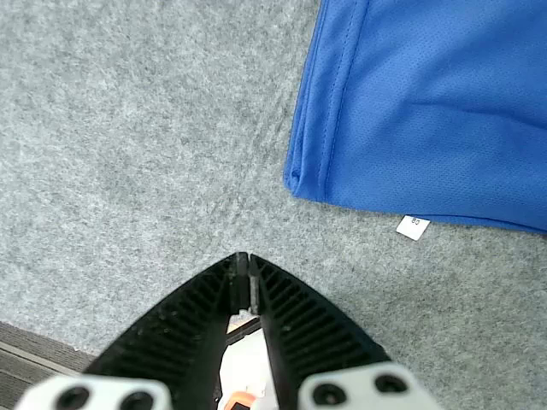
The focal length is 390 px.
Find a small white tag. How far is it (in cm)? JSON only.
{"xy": [413, 227], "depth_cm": 21.6}
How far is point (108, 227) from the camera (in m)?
0.228
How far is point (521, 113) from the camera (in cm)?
18.9
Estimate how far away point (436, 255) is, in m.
0.221
